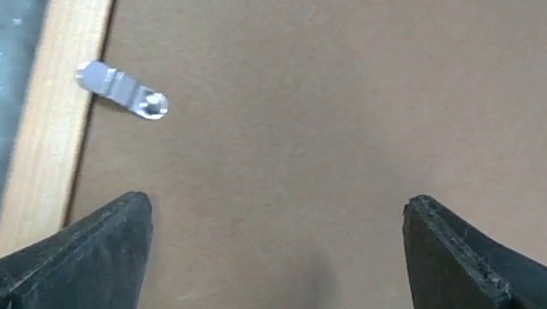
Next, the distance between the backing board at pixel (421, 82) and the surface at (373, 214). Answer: Approximately 4.7 centimetres.
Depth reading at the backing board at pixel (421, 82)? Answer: Approximately 19.6 centimetres.
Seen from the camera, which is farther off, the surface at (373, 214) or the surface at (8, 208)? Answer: The surface at (373, 214) is further.
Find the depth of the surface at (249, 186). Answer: 17.1 centimetres.
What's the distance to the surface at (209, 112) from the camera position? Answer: Around 16.6 centimetres.
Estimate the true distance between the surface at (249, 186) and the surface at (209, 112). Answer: About 2.4 centimetres, straight-line.
